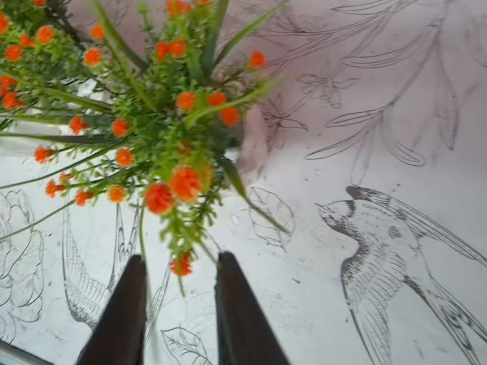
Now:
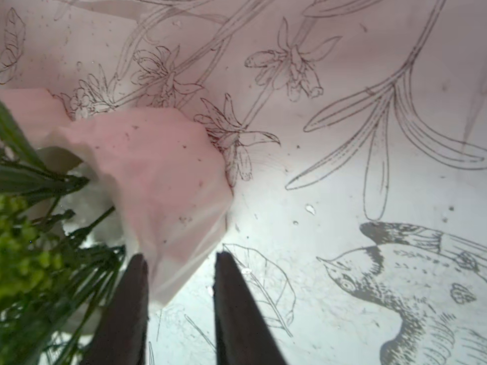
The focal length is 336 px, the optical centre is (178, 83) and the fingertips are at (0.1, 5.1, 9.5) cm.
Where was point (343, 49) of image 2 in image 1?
[358, 86]
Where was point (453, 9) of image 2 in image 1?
[419, 82]
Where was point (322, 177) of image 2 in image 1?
[329, 155]
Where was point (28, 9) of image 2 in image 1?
out of view
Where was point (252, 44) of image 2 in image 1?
[304, 68]
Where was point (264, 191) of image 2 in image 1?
[290, 157]
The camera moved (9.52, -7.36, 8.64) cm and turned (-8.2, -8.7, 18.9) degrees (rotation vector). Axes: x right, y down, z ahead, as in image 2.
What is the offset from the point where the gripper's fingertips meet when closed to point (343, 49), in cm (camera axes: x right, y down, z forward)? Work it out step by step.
In image 1: (358, 86)
Lens distortion: small
Without the rotation = (358, 86) rotated by (8.2, 8.7, -18.9) degrees = (416, -39)
Parallax in y = -39 - 49 = -88 px
Pixels from centre = -39 - 83 = -122 px
Depth = (focal length * move down - pixels from centre * move ahead) / parallax = (336 * (-7.36) - (-122) * 8.64) / (-88) = (-2472.96 - (-1054.08)) / (-88) = -1418.88 / (-88) = 16.1 cm
Right of the camera = (x - centre x) * depth / focal length = (343 - 178) * 16.1 / 336 = 7.9 cm
Down from the camera = (y - centre y) * depth / focal length = (49 - 83) * 16.1 / 336 = -1.6 cm
From the fingertips = (right, down, depth) - fingertips = (7.9, -1.6, 16.1) - (0.1, 5.1, 9.5) = (7.8, -6.7, 6.6) cm
Is that point where the fingertips would close? no
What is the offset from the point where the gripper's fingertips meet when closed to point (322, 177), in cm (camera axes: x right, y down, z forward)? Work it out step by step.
In image 1: (329, 155)
Lens distortion: small
Without the rotation = (329, 155) rotated by (8.2, 8.7, -18.9) degrees = (402, 46)
Parallax in y = 46 - 177 = -131 px
Pixels from centre = 46 - 83 = -37 px
Depth = (focal length * move down - pixels from centre * move ahead) / parallax = (336 * (-7.36) - (-37) * 8.64) / (-131) = (-2472.96 - (-319.68)) / (-131) = -2153.28 / (-131) = 16.4 cm
Right of the camera ≈ 7.0 cm
Down from the camera ≈ 4.3 cm
From the fingertips = (right, down, depth) - fingertips = (7.0, 4.3, 16.4) - (0.1, 5.1, 9.5) = (6.9, -0.8, 6.9) cm
Is that point where the fingertips would close? no
